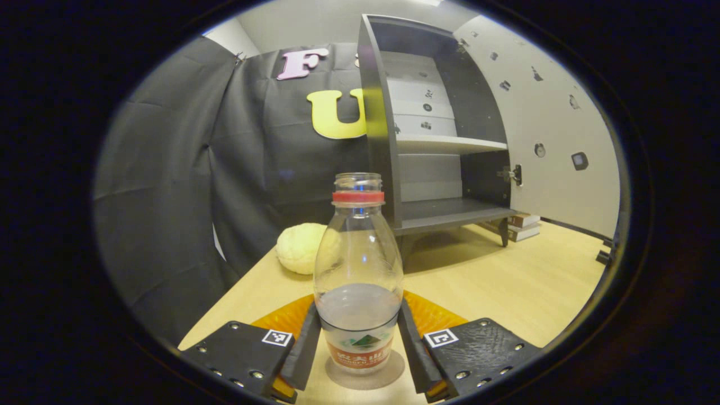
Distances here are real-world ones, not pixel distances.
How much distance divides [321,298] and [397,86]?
810mm

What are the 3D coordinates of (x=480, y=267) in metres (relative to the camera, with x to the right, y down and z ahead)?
(0.314, 0.181, 0.362)

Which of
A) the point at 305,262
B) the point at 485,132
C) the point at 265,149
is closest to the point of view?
the point at 305,262

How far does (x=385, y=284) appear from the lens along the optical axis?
0.094 metres

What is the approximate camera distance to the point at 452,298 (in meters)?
0.278

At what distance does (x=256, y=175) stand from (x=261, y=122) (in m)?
0.289

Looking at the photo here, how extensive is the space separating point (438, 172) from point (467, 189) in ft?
0.472

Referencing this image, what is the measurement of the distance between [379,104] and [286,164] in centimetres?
50.6

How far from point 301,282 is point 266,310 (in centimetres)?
12.4

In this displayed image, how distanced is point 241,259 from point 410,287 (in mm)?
802

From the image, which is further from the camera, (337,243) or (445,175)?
(445,175)

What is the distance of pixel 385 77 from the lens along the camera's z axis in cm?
29.7

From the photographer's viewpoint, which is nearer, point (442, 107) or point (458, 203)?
point (458, 203)

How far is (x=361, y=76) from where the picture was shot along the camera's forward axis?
1.884ft

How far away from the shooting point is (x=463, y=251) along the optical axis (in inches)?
18.33

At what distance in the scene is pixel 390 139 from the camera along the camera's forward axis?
328mm

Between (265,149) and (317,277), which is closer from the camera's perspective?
(317,277)

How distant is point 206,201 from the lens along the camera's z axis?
58.9 centimetres

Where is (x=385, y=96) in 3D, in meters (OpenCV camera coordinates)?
(0.056, -0.259, 0.307)

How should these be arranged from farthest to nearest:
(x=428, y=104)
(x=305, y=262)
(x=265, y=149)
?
1. (x=265, y=149)
2. (x=428, y=104)
3. (x=305, y=262)

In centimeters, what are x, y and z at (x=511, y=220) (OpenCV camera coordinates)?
(53.7, 5.9, 46.0)

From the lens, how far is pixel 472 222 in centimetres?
36.3

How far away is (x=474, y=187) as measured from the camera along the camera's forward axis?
56.5 centimetres
